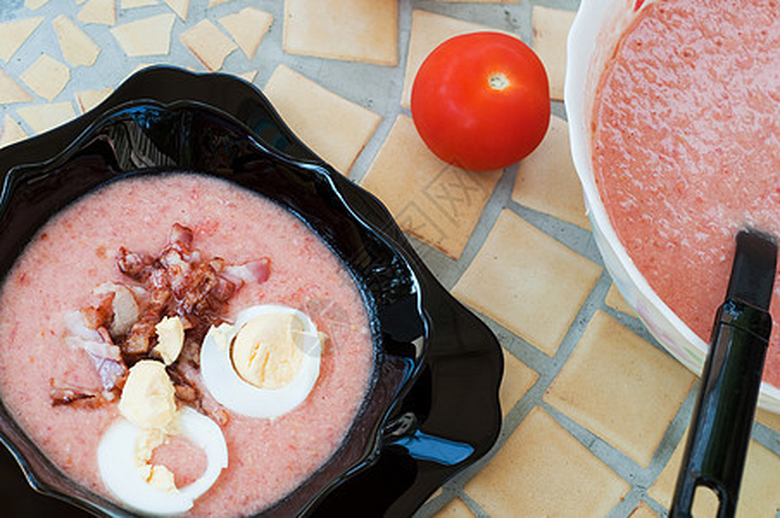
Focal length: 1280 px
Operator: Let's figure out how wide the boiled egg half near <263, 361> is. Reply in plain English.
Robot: Approximately 1.7 inches.
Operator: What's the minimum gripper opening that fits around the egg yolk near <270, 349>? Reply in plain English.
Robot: It measures about 1.1 inches.
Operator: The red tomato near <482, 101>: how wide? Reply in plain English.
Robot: Close to 2.3 inches.
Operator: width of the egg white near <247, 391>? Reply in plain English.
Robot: Around 1.8 inches across.
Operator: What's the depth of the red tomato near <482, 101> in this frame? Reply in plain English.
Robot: The red tomato near <482, 101> sits about 21.3 inches away.
